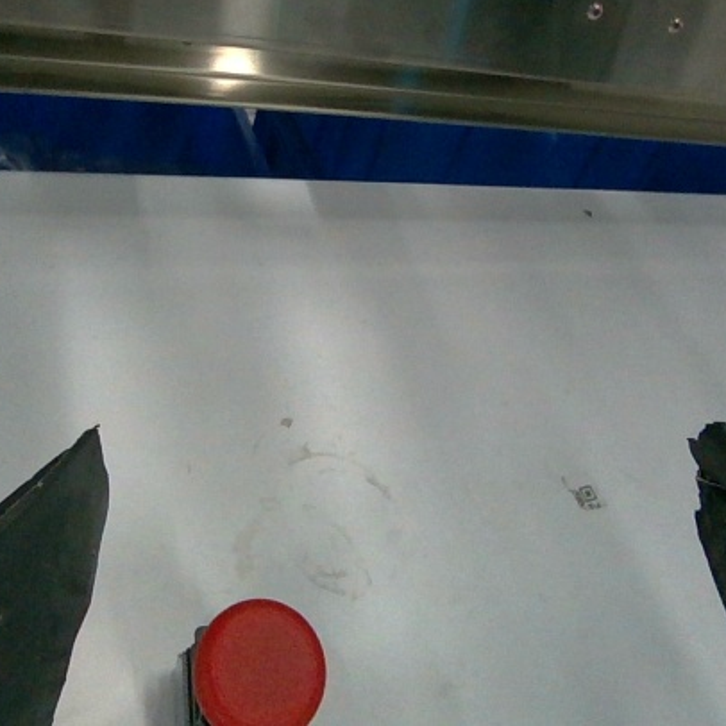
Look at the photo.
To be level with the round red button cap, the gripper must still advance 0.052 m.
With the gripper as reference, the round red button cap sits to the left.
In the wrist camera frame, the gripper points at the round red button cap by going down.
